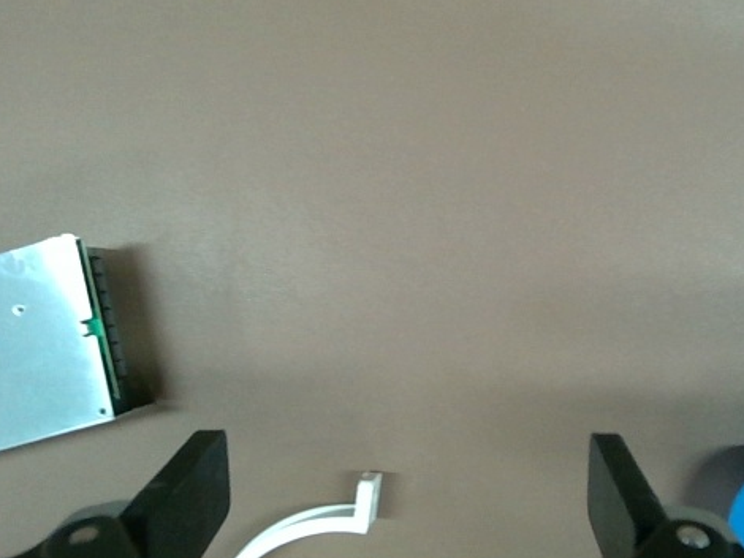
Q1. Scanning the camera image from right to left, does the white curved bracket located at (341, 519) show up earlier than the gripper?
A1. no

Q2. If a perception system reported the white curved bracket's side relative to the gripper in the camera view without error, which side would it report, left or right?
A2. left

